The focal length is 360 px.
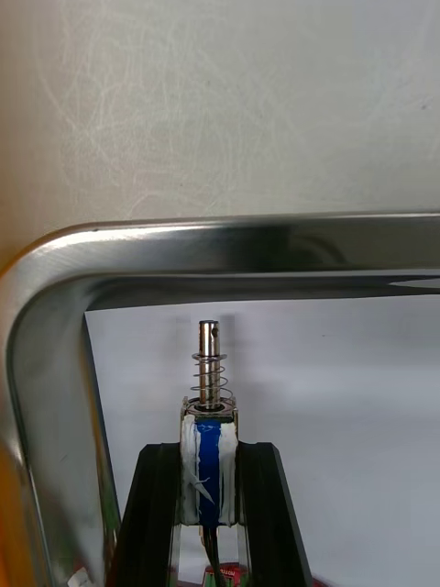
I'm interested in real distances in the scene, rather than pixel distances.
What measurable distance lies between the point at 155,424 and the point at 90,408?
22 millimetres

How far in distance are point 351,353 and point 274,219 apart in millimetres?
59

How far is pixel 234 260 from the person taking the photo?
0.08 meters

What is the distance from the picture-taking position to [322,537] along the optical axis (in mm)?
129

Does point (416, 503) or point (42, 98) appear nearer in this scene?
point (42, 98)

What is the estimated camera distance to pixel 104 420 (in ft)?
0.40

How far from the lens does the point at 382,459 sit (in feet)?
0.40

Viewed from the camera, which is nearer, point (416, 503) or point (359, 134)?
point (359, 134)

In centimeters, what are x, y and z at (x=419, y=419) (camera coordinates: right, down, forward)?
(6.8, 4.4, 11.6)

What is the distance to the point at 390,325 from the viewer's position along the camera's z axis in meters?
0.11

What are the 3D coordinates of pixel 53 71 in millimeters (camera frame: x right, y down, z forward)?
(-45, -61, 101)

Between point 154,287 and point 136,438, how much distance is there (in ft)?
0.18

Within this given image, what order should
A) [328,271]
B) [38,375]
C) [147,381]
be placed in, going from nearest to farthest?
[328,271]
[38,375]
[147,381]

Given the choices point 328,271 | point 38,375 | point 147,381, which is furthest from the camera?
point 147,381

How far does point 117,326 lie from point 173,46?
0.272 feet

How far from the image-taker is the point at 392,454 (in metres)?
0.12

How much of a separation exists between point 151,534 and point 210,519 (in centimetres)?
2.8

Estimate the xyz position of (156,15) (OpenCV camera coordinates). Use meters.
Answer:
(-0.015, -0.072, 0.096)

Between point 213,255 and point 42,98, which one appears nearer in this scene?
point 213,255

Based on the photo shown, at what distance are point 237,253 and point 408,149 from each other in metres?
0.06

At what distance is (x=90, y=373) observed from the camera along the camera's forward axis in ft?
0.38

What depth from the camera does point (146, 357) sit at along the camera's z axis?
118 millimetres

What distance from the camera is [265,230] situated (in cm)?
7.7
